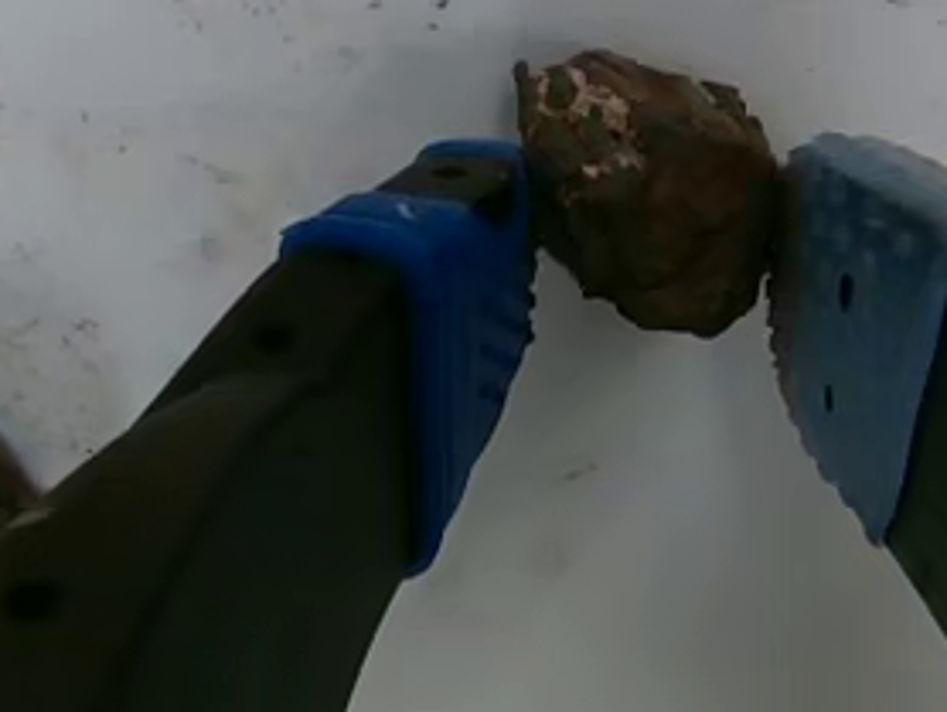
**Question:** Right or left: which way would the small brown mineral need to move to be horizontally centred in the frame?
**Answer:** Left.

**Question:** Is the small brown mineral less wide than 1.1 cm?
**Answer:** No.

